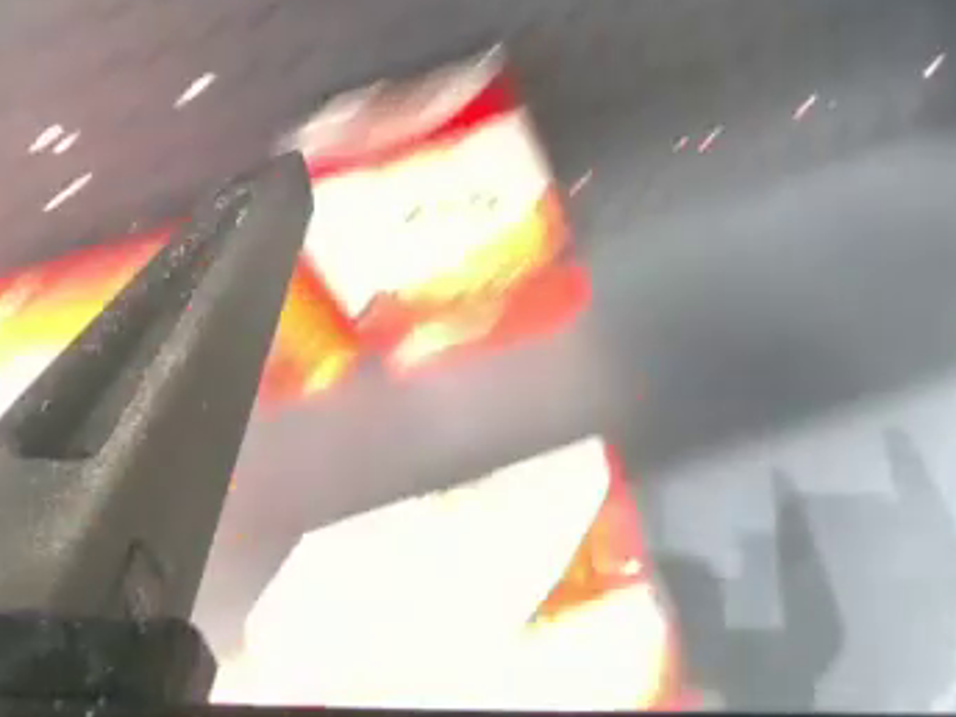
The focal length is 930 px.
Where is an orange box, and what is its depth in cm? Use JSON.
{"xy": [440, 218], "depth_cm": 40.3}
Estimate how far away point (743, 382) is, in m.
0.430
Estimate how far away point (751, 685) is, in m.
0.341
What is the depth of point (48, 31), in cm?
35.4
